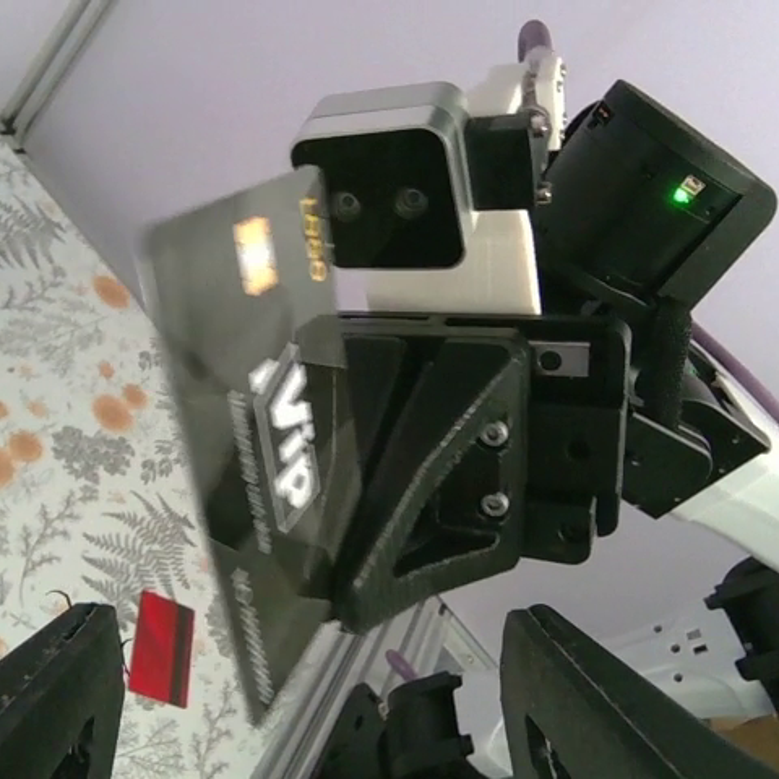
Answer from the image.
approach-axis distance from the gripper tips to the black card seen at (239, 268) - 2.9 cm
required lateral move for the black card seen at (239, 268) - left
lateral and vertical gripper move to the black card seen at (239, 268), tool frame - 1.1 cm to the left; 4.4 cm up
